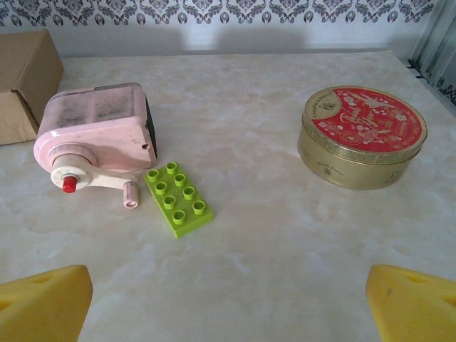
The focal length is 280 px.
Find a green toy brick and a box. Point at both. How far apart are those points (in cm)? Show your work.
Green toy brick: pixel (186, 210), depth: about 20.5 cm
Box: pixel (30, 63), depth: about 28.7 cm
Offset across the image: about 22.4 cm
Depth offset = 28.7 - 20.5 = 8.2 cm
Distance = sqrt(offset across the image^2 + depth offset^2) = sqrt(22.4^2 + 8.2^2) = 23.9 cm
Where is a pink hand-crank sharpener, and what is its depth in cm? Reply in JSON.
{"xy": [95, 138], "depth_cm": 20.6}
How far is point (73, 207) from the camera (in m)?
0.22
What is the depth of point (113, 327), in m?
0.16
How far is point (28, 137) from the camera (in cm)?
27.1
